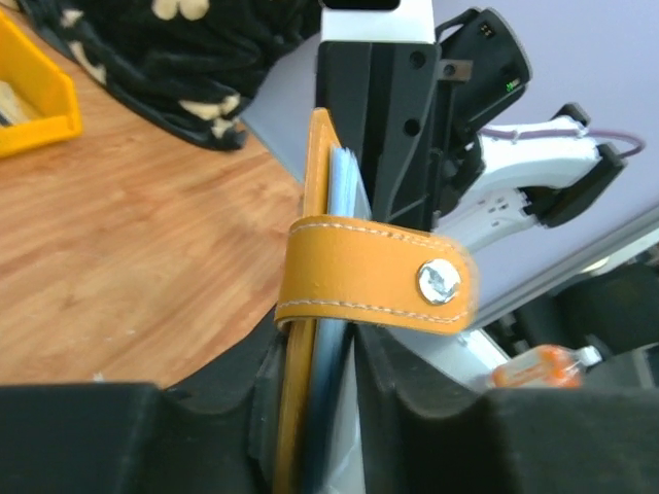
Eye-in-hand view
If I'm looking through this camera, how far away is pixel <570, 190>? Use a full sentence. The estimated depth of pixel <570, 190> from the camera is 49.2 cm.
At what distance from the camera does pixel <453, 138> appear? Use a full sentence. Relative to the camera, pixel <453, 138> sits at a depth of 32.3 cm.
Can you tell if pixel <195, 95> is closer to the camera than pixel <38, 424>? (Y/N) N
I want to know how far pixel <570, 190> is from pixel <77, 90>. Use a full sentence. Pixel <570, 190> and pixel <77, 90> sit about 67.7 cm from each other.
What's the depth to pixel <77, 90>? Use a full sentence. In this image, the depth of pixel <77, 90> is roughly 64.6 cm.
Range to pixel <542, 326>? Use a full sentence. The camera's distance to pixel <542, 326> comes out to 232.8 cm.
